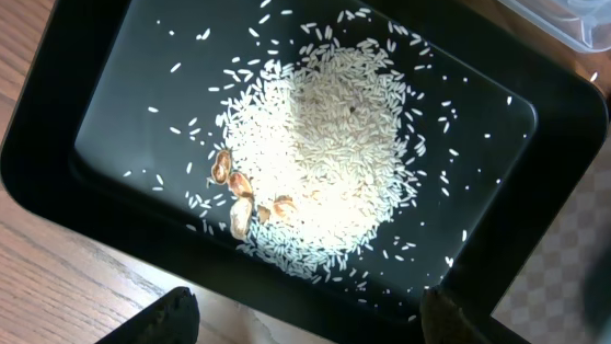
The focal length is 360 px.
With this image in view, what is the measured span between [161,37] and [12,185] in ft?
0.348

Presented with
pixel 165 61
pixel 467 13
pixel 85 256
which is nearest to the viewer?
pixel 467 13

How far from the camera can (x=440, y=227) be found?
9.09 inches

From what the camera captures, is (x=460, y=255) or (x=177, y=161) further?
(x=460, y=255)

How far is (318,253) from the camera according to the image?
0.229 metres

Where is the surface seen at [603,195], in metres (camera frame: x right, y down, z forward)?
(0.199, 0.016, 0.233)

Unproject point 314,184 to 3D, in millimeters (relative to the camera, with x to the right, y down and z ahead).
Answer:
(6, 8, 218)

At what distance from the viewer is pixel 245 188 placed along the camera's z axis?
217 mm

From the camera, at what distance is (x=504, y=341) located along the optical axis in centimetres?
6.0

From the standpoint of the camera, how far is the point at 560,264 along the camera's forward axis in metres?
0.241

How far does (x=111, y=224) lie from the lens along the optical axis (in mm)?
195

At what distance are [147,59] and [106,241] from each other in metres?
0.102

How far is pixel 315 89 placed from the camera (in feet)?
0.685

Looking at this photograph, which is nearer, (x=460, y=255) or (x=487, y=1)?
(x=487, y=1)

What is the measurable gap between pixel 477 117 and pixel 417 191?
5.8cm

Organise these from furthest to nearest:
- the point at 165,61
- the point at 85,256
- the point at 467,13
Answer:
the point at 85,256 → the point at 165,61 → the point at 467,13

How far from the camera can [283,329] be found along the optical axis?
242 mm

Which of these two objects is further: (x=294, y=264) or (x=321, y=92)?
(x=294, y=264)

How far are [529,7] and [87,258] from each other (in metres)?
0.309

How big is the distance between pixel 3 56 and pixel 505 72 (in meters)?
0.283

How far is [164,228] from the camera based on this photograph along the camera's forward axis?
216 mm

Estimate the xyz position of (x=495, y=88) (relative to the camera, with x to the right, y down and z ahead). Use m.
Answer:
(0.116, -0.051, 0.216)

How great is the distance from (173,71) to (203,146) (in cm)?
4.5
